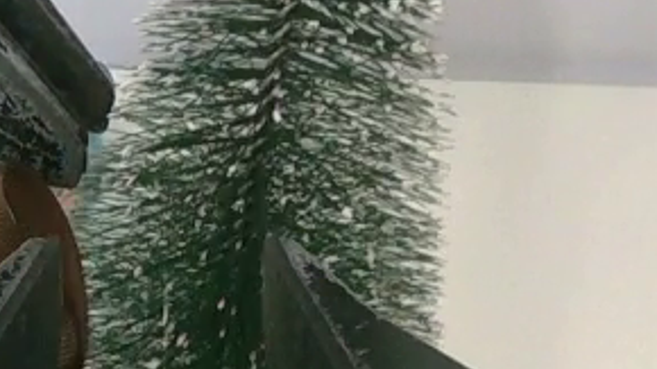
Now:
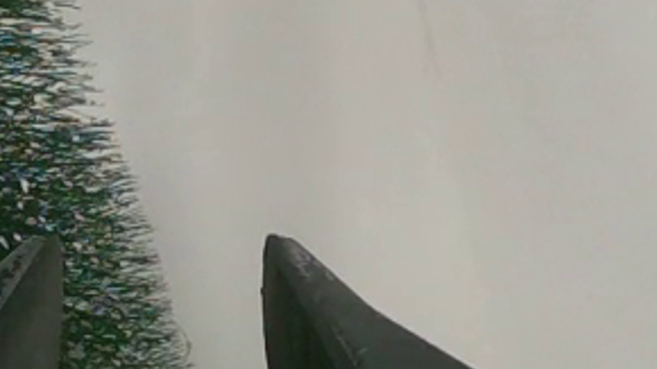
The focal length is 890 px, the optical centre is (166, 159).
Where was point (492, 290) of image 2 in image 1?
out of view
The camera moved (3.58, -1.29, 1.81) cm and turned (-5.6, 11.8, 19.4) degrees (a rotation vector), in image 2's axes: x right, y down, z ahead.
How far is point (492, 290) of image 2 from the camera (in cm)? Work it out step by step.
Same point in image 1: out of view, so can't triangulate
Depth ≈ 43.0 cm
